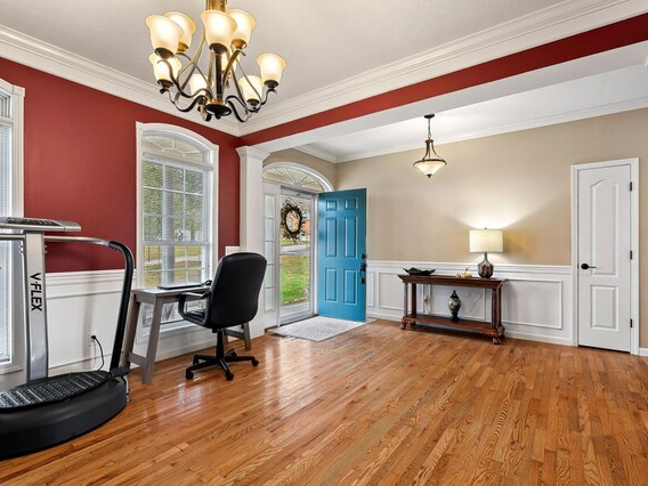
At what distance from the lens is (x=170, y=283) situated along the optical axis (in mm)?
3689

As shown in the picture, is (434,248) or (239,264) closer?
(239,264)

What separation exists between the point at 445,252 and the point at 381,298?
1.27 meters

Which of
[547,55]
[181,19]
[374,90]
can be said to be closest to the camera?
[181,19]

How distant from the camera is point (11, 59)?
264 cm

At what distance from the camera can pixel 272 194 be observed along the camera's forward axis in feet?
16.3

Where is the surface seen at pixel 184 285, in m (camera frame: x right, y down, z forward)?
(-1.35, 0.41, 3.36)

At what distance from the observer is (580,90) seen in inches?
133

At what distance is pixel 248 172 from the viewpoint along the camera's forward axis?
4273 mm

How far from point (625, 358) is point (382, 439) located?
3.08 meters

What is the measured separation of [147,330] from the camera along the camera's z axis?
352 centimetres

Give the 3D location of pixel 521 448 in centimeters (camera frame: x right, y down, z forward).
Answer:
(114, 119, 193)

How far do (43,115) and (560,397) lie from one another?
181 inches

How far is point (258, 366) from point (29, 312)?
180 centimetres

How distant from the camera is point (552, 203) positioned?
13.3 feet

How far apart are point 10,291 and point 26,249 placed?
55cm

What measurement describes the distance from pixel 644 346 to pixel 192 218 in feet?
16.6

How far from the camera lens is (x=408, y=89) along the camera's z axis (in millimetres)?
2900

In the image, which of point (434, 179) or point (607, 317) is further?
point (434, 179)

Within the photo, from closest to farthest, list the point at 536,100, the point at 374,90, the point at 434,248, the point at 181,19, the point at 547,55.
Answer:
the point at 181,19 → the point at 547,55 → the point at 374,90 → the point at 536,100 → the point at 434,248

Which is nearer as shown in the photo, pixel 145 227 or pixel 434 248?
pixel 145 227

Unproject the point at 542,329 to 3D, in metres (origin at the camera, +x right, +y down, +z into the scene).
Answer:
(2.69, 1.06, 4.12)

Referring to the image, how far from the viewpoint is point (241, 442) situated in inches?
81.2
